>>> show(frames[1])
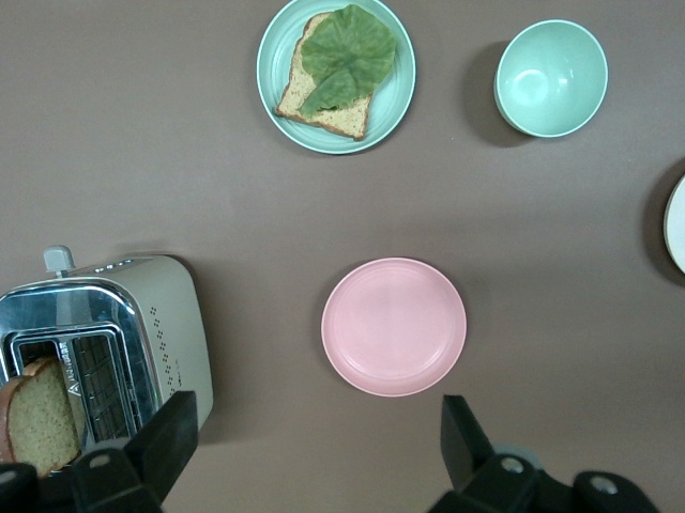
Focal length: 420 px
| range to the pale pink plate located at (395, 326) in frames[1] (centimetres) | 58.9 |
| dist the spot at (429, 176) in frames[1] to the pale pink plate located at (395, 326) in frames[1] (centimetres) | 21.5 |
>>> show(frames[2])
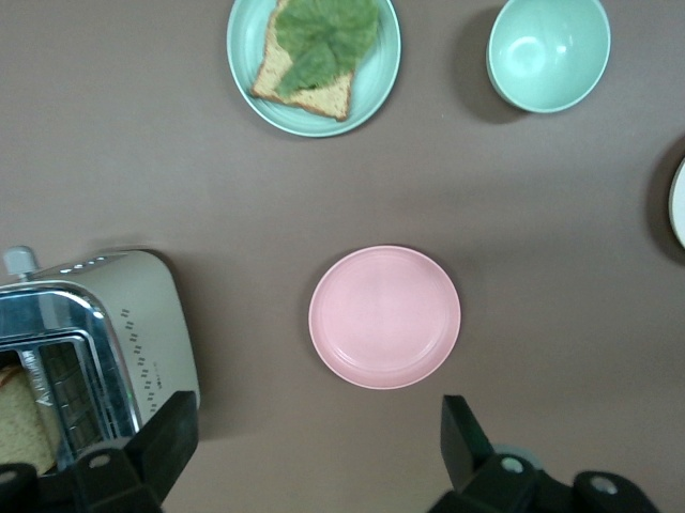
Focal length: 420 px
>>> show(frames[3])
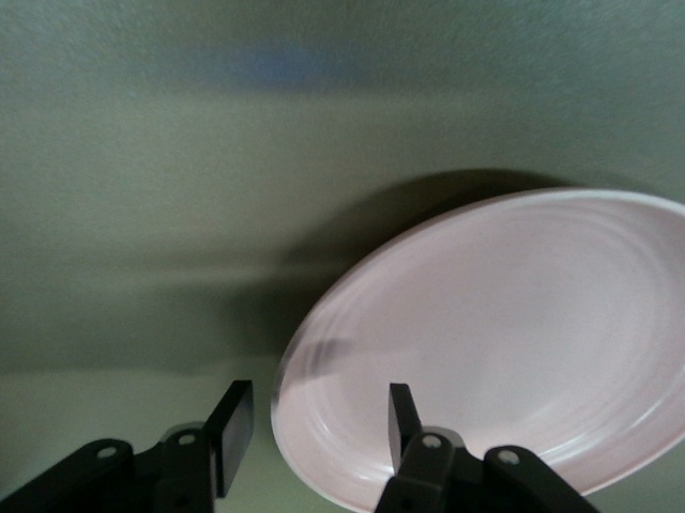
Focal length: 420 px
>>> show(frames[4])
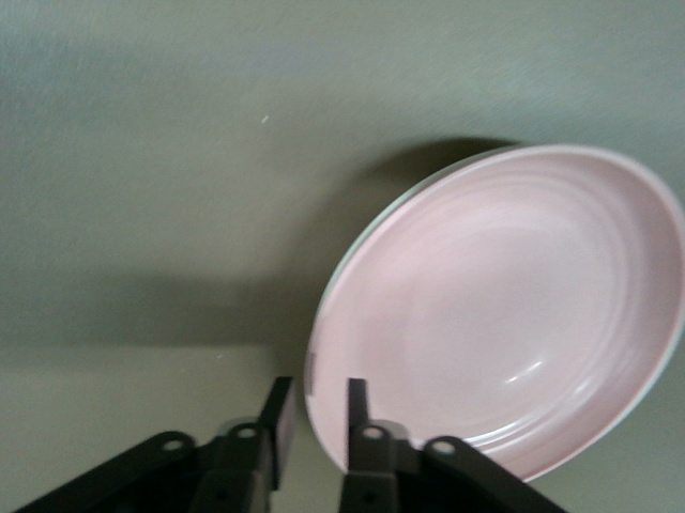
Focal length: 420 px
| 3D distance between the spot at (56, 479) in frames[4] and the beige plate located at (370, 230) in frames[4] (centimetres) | 21.5 |
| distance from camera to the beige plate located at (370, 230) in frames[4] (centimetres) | 16.2 |
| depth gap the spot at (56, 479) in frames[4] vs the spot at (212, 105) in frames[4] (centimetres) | 5.3 |
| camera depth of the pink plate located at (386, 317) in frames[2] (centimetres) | 56.3 |
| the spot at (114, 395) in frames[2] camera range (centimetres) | 39.6 |
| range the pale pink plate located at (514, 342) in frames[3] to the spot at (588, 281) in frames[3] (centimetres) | 3.9 |
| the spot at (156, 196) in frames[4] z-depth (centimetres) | 17.6 |
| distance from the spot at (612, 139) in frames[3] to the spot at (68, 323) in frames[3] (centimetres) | 20.8 |
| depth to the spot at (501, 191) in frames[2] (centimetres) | 53.6 |
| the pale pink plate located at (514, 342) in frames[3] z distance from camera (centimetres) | 17.7 |
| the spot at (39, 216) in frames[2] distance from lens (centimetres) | 52.9 |
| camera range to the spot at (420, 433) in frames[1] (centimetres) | 61.6 |
